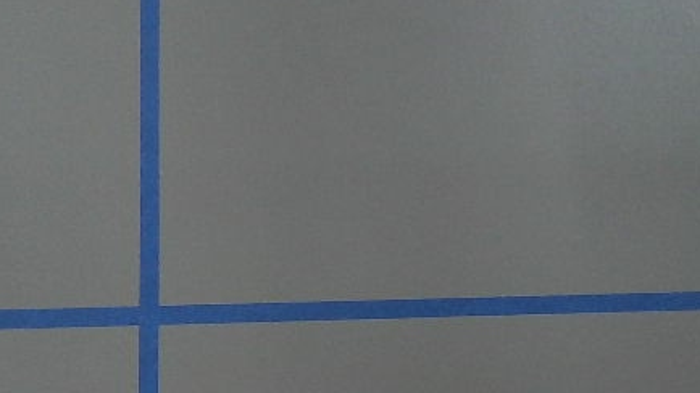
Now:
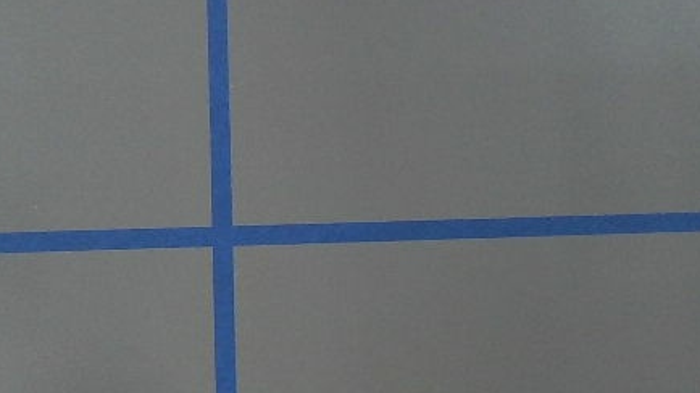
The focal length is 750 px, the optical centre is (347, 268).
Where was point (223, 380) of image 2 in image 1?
out of view
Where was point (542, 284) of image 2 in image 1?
[451, 363]
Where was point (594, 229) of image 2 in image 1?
[500, 311]
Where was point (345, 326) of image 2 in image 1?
out of view
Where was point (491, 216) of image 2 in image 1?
[403, 298]
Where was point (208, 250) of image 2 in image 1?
[135, 329]
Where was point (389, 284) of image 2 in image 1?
[306, 362]
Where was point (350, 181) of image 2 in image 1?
[271, 264]
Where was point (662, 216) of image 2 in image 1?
[564, 299]
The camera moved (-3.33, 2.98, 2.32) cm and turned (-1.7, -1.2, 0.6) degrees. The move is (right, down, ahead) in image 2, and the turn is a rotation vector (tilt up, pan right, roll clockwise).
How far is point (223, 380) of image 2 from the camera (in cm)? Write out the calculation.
Same point in image 1: out of view, so can't triangulate
Depth ≈ 36.1 cm
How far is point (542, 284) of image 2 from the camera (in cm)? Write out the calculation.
Same point in image 1: (451, 363)
Lens distortion: small
Without the rotation = (451, 363) rotated by (1.7, 1.2, -0.6) degrees = (468, 340)
Parallax in x = 468 − 542 = -74 px
Pixels from centre = 468 − 347 = 121 px
Depth = (focal length × move right − pixels from centre × move ahead) / parallax = (750 × (-3.33) − 121 × 2.32) / (-74) = (-2497.5 − 280.72) / (-74) = -2778.22 / (-74) = 37.5 cm
